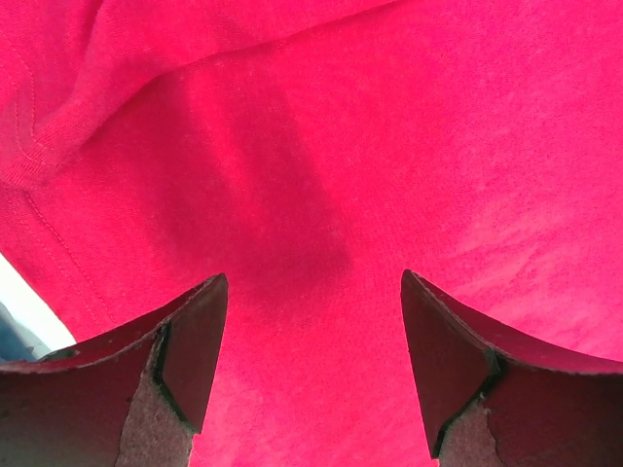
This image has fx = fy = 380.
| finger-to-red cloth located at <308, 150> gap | 54 mm. |
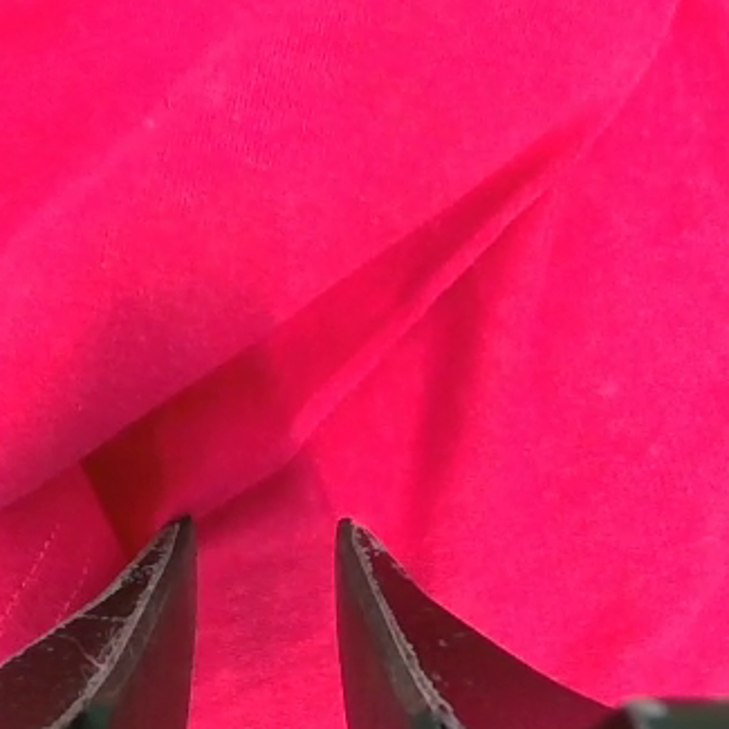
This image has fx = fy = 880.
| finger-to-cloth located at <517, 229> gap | 73 mm. |
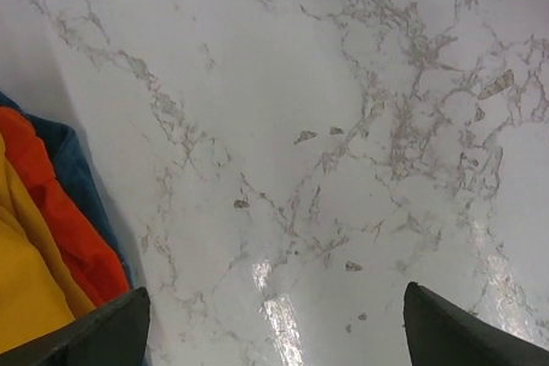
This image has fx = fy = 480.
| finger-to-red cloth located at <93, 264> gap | 182 mm. |
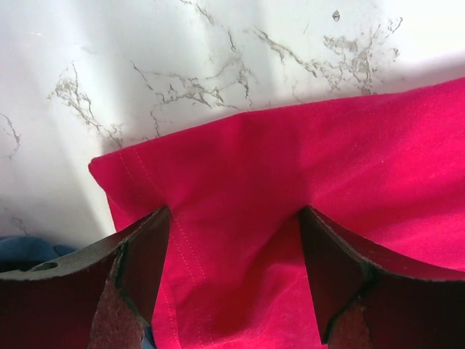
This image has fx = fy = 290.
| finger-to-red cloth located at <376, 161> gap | 74 mm. |
